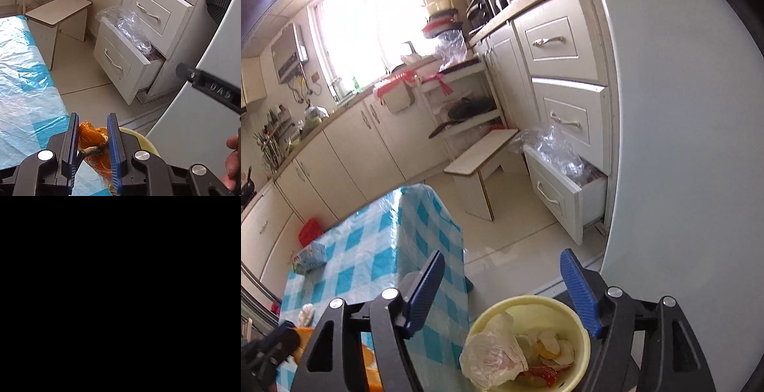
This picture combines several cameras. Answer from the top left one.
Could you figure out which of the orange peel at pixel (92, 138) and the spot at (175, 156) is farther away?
the spot at (175, 156)
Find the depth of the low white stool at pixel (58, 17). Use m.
0.749 metres
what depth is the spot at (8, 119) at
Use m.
0.220 metres
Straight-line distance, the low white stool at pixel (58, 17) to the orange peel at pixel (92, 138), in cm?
78.3 centimetres
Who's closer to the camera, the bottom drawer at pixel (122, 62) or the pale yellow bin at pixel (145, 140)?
the pale yellow bin
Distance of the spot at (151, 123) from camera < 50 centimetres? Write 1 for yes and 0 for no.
0
